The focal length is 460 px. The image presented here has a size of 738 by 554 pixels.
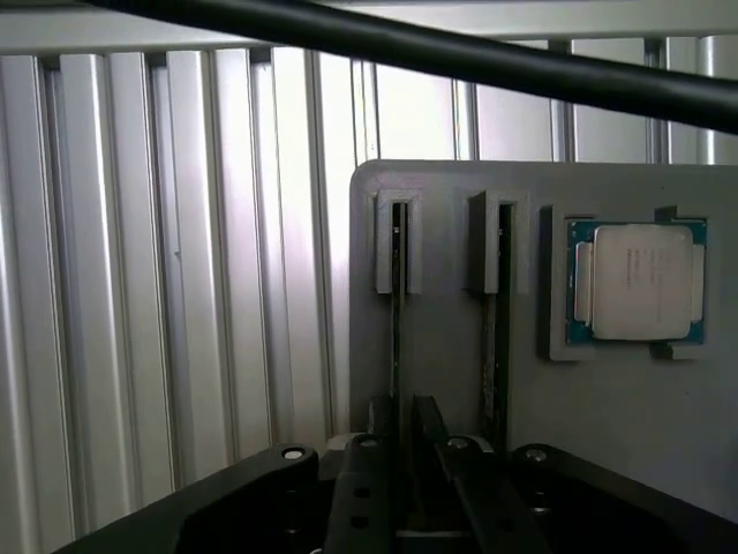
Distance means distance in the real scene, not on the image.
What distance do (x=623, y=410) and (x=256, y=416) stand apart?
0.148m

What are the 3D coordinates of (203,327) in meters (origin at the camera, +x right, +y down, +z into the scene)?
(-0.066, 0.018, 0.182)

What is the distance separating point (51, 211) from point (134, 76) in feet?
0.206

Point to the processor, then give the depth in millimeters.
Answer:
(637,282), 164 millimeters

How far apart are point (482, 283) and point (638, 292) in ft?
0.195

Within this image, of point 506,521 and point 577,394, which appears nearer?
point 506,521

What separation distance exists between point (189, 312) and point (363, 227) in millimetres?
77

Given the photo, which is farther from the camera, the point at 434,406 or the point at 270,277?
the point at 270,277

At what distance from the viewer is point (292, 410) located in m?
0.185

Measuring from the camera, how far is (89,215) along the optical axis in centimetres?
17.8

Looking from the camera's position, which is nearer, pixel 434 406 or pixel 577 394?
pixel 434 406

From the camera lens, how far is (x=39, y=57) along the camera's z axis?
0.175 metres

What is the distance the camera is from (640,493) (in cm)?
8.6

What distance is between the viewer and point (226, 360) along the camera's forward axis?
7.22 inches

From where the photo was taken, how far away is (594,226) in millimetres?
165

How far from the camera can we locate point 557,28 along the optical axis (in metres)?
0.182

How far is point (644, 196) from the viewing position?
17.7cm

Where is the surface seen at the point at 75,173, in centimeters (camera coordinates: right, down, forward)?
(-11.5, -4.3, 17.7)
